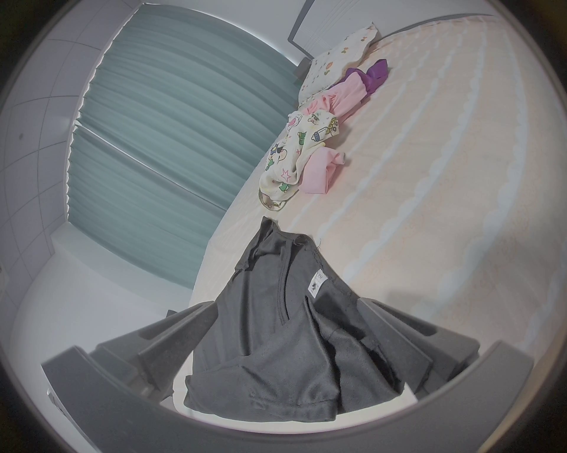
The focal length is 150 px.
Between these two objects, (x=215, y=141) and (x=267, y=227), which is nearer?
(x=267, y=227)

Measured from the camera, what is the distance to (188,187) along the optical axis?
4.889 feet

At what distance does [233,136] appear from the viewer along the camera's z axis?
1353 millimetres

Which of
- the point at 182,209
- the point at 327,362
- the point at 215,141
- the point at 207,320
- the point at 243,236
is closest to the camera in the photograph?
the point at 207,320

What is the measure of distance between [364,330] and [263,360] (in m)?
0.135

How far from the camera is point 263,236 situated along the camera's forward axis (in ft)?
1.108

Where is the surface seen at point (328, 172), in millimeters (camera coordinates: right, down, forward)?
(74, -89, 237)

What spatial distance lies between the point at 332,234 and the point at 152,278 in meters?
2.779

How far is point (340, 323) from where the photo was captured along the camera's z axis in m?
0.124

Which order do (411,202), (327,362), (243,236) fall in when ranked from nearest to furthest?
(327,362) → (411,202) → (243,236)

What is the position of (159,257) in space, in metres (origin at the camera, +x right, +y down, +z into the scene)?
(-1.781, 0.445, 1.810)

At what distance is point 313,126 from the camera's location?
27.9 cm

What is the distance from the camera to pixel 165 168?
4.340ft

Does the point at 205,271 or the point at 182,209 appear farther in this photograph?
the point at 182,209

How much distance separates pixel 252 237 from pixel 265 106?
1480mm

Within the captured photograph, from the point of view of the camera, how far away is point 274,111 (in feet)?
4.312

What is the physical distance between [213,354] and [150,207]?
6.313 feet

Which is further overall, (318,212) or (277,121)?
(277,121)

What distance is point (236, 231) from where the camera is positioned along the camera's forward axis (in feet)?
2.078

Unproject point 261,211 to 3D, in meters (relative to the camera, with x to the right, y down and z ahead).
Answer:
(-0.067, -0.046, 0.475)

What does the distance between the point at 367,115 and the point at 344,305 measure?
0.348m

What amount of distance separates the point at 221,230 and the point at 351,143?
0.994 meters

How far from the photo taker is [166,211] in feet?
5.124
